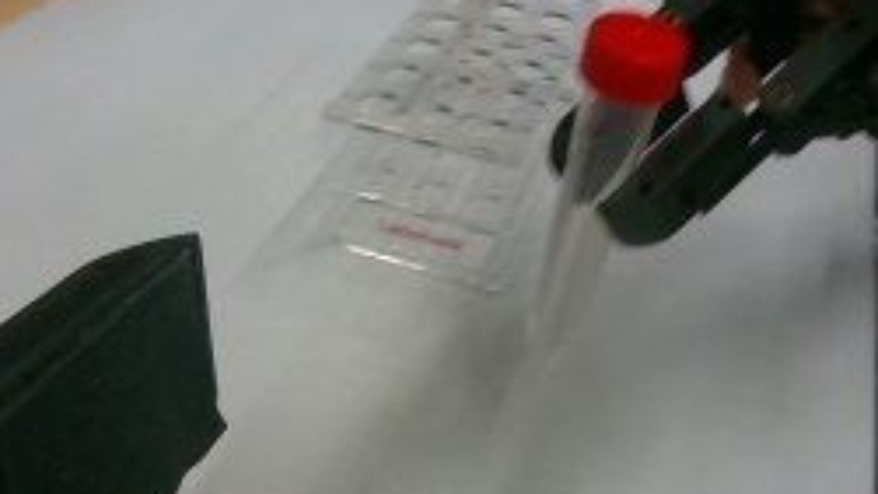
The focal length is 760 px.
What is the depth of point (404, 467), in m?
0.265
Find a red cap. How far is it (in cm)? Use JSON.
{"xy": [638, 47], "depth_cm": 15.2}
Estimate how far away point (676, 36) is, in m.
0.157
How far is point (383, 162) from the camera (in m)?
0.380
